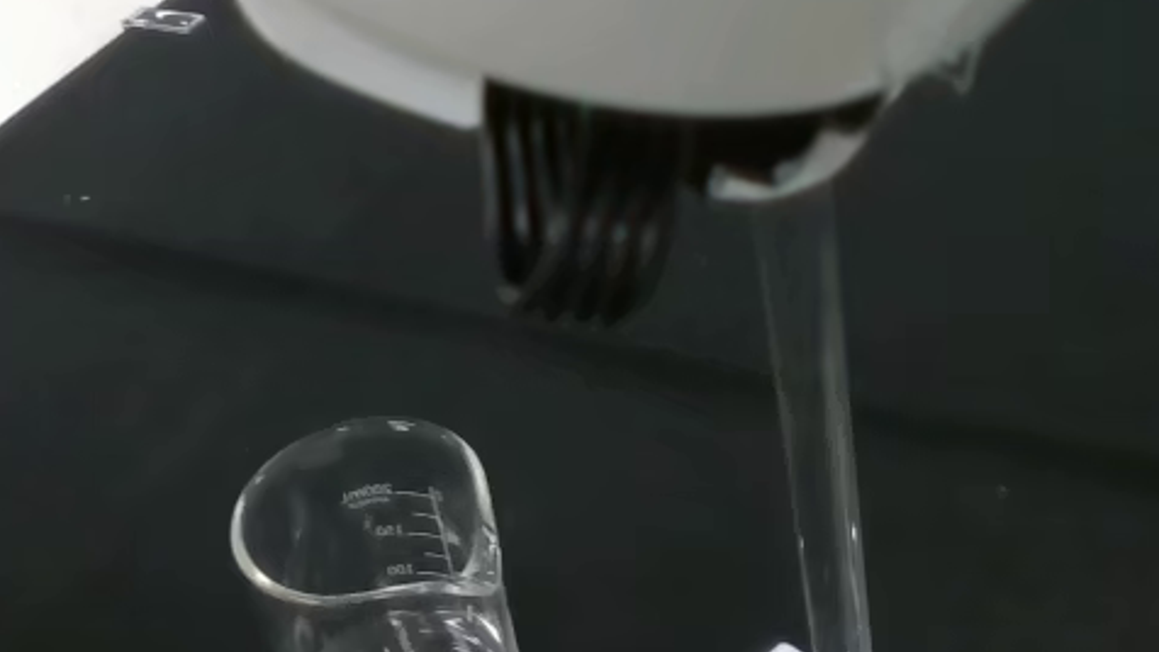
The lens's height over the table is 36.8 cm.
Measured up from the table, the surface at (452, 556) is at 5.0 cm.
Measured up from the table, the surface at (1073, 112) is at 0.0 cm.
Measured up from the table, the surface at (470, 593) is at 9.0 cm.
